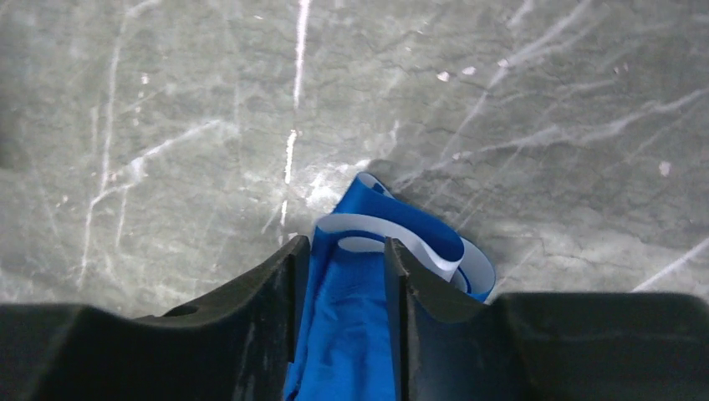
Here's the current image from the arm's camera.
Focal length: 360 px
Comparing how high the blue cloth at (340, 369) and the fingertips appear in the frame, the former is lower.
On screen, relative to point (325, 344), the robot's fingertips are higher.
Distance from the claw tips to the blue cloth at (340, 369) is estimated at 0.088 meters.
